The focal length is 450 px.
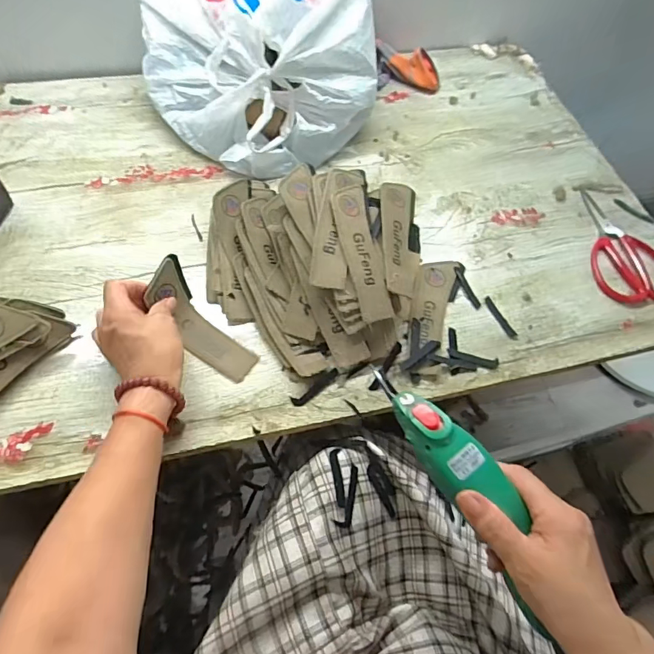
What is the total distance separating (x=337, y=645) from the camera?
361 millimetres

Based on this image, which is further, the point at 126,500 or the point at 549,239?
the point at 549,239

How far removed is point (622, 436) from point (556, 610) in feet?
2.410

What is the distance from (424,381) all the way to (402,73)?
0.538m

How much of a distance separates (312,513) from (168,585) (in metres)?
0.552

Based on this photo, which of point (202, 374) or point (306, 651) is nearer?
point (306, 651)

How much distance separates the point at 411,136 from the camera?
0.677 m

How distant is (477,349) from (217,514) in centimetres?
63.1

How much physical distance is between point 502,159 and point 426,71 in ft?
0.667

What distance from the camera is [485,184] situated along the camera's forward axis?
0.634 m

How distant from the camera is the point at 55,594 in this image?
0.264 m

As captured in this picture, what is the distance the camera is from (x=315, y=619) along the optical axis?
0.372 meters

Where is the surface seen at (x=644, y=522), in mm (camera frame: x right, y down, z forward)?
(542, 333, 764)

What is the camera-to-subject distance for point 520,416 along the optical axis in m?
1.056

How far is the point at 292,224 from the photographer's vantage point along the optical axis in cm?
48.0

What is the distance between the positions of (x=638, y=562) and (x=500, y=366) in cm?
52.5

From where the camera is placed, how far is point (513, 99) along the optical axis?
74.4 centimetres

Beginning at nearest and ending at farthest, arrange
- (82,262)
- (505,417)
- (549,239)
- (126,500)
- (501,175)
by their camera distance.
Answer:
(126,500), (82,262), (549,239), (501,175), (505,417)

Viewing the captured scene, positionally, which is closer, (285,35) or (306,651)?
(306,651)

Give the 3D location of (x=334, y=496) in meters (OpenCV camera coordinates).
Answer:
(0.007, 0.156, 0.413)

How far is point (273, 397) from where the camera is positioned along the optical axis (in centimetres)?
44.7

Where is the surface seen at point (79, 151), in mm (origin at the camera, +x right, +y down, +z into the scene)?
(-341, -242, 617)

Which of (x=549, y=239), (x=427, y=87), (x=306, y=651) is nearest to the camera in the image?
(x=306, y=651)
